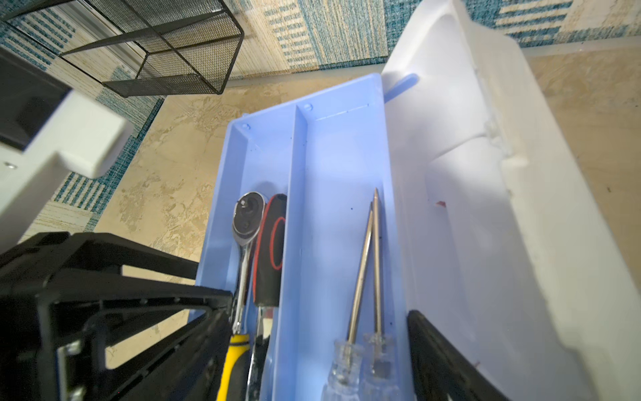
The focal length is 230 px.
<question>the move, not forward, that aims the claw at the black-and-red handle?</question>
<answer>1.1 inches left, 0.0 inches up</answer>
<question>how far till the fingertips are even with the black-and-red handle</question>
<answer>approximately 2.1 inches</answer>
